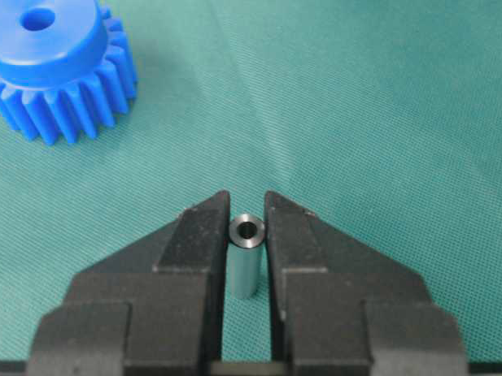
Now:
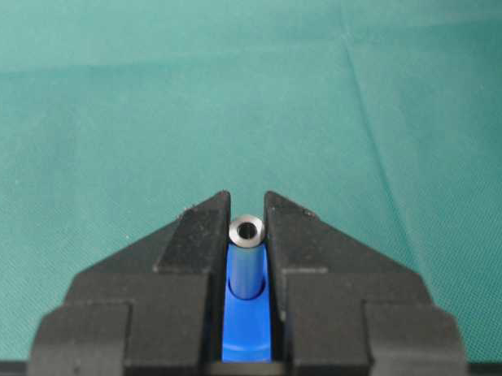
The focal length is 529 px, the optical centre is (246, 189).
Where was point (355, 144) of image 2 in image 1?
out of view
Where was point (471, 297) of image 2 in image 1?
[272, 48]
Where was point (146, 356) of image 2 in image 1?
on the gripper
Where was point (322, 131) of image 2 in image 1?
out of view
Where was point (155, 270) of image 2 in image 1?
on the gripper
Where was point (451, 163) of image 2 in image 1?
out of view
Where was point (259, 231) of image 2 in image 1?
moved
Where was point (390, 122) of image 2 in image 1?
out of view
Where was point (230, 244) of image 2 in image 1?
moved
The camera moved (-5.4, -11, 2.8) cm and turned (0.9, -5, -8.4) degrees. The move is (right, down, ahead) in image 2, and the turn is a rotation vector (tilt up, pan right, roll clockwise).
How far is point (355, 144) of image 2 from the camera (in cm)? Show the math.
In image 1: out of view, so can't triangulate
Depth ≈ 27.8 cm
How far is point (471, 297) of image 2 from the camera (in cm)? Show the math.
In image 1: (272, 48)
Lens distortion: small
With the camera's turn undone = (272, 48) rotated by (-0.9, 5, 8.4) degrees = (338, 64)
Disparity in y = 64 − 297 = -233 px
Pixels from centre = 64 − 189 = -125 px
Depth = (focal length × move down − pixels from centre × move ahead) ÷ disparity = (529 × (-11) − (-125) × 2.8) ÷ (-233) = (-5819 − (-350)) ÷ (-233) = -5469 ÷ (-233) = 23.5 cm
